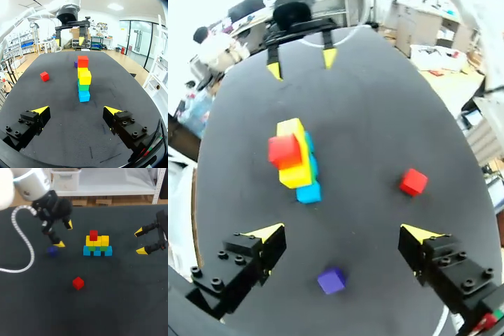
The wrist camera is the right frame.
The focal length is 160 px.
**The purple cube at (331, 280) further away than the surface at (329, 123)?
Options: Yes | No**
No

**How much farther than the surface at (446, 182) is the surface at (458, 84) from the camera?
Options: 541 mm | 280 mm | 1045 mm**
1045 mm

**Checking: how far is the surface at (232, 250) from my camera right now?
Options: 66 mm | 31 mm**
66 mm

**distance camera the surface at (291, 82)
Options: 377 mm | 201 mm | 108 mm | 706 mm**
377 mm

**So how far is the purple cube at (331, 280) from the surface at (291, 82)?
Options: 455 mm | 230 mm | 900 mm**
455 mm

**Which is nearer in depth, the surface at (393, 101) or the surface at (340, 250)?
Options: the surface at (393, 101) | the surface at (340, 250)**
the surface at (340, 250)

